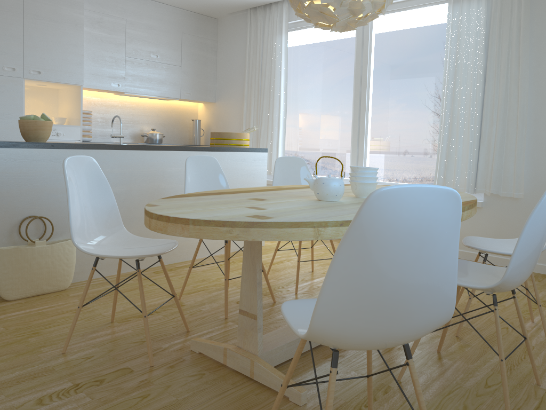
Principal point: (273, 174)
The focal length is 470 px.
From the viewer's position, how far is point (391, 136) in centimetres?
489

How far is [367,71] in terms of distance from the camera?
5033mm

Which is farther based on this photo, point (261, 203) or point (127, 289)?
point (127, 289)

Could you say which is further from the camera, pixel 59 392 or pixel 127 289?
pixel 127 289

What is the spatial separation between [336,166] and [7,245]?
136 inches

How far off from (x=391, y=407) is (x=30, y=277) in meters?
2.22

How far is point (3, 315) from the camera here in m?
2.60

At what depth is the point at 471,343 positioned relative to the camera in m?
2.43

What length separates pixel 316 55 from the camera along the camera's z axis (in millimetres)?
5525

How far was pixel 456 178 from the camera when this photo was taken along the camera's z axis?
4.22 metres

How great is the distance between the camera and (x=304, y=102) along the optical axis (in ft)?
18.6

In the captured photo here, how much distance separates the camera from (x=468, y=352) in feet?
7.61

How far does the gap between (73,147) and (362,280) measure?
2.58 metres

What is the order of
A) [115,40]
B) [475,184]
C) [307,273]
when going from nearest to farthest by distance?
[307,273], [475,184], [115,40]

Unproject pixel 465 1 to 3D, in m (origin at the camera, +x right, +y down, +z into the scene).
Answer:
(1.70, -1.54, 4.18)

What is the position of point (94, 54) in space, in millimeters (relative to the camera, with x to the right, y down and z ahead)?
(-2002, -1353, 5282)

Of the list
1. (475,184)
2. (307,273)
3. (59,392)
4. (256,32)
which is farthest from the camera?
(256,32)

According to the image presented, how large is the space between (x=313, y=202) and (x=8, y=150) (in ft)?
6.38

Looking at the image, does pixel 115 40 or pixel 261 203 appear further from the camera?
pixel 115 40

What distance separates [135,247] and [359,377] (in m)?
1.27

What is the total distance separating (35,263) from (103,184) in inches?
34.5

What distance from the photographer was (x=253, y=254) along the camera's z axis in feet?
6.53

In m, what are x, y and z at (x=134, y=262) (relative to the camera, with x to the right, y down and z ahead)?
(-1.04, 0.66, 3.56)
